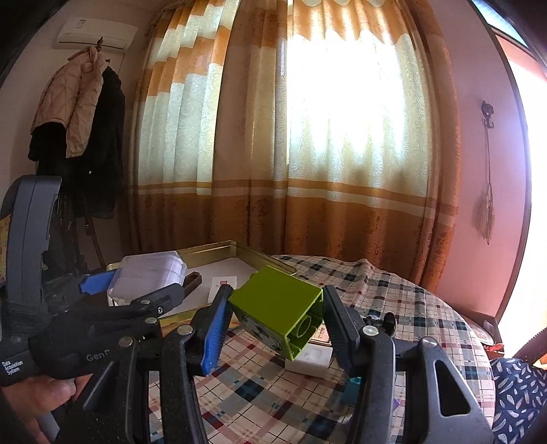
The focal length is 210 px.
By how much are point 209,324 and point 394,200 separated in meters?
0.741

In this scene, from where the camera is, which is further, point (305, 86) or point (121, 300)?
point (305, 86)

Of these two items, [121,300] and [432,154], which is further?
[432,154]

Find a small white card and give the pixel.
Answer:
(215, 290)

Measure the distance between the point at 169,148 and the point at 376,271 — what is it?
1200mm

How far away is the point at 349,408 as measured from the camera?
0.466 feet

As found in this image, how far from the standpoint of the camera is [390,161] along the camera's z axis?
624 mm

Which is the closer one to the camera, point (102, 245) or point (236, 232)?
point (236, 232)

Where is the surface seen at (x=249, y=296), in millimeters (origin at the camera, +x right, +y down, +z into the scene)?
(-13, 30, 100)

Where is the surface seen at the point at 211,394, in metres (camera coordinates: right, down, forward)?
(-0.064, 0.158, 0.157)

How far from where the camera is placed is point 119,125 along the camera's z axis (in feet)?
3.071

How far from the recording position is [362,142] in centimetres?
64.7

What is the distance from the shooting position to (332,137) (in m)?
0.665

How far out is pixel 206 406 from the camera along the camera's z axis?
0.140 metres

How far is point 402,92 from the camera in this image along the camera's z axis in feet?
1.733

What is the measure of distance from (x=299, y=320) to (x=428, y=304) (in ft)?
1.131

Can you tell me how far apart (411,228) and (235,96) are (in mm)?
841

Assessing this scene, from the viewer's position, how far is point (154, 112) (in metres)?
1.089
